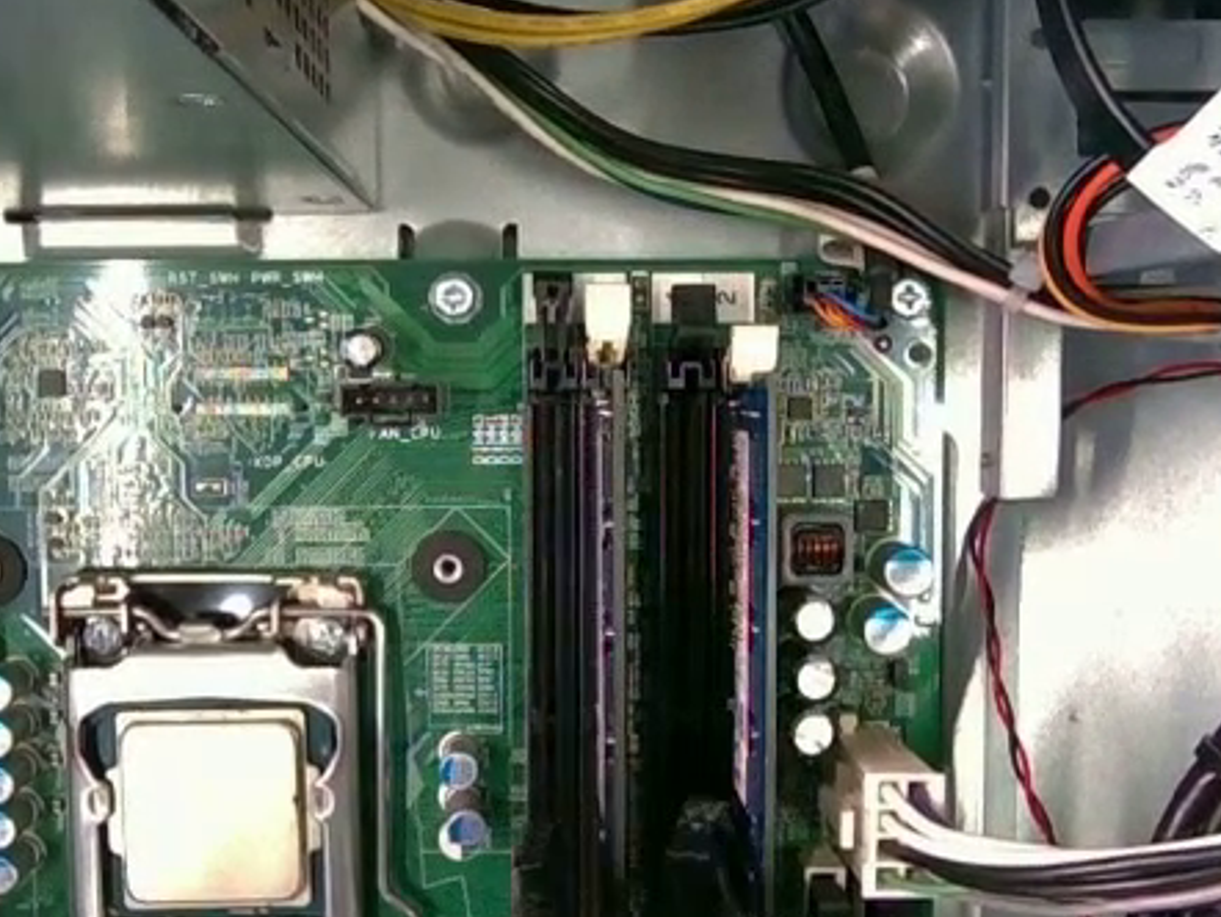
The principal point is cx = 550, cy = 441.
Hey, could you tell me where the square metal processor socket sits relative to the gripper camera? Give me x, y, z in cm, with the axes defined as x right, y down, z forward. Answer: (-5.5, 6.3, 17.5)
